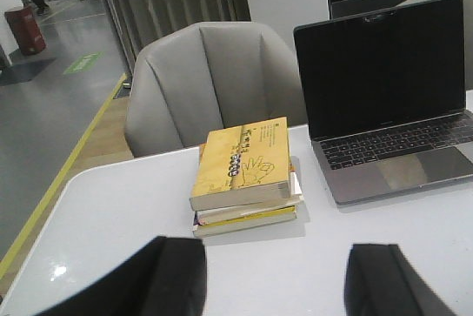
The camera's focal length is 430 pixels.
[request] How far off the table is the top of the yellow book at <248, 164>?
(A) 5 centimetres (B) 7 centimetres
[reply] B
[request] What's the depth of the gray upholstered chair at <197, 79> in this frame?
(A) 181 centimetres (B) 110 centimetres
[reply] B
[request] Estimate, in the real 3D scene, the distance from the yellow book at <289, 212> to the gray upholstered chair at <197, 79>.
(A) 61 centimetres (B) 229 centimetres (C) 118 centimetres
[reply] A
